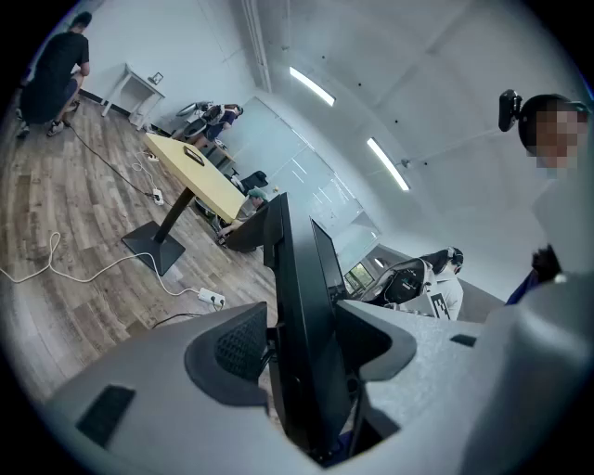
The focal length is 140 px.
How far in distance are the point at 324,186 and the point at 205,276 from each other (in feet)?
10.344

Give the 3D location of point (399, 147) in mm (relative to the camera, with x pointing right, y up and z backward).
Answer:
(2151, 1880, -2322)

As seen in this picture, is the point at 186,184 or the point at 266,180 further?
the point at 266,180

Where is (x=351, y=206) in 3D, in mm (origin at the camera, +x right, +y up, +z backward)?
(1372, 769, -3499)

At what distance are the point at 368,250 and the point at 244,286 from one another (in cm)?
345.4

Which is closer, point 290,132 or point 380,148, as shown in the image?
point 380,148

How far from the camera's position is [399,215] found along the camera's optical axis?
3.466 meters

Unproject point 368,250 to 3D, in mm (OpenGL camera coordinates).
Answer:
(1962, -407, -3729)

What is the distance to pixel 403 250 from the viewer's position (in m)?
2.929

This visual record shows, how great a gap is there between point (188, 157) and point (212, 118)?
2.252 m

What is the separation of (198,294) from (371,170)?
4082mm

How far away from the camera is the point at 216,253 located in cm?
144.0

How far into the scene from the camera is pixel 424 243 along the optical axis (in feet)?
8.387

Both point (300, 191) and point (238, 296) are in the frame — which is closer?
point (238, 296)

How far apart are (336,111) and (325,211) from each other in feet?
8.670

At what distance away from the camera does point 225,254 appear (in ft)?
5.163

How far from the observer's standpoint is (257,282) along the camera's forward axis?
171.1cm

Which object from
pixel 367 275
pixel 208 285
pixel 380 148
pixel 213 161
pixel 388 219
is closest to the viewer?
pixel 208 285

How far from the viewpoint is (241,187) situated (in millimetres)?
2585

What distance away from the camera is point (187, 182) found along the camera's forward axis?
493 millimetres

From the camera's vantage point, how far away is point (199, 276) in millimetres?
1020

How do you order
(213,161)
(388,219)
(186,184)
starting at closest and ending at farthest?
(186,184), (213,161), (388,219)

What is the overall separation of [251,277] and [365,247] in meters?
3.257
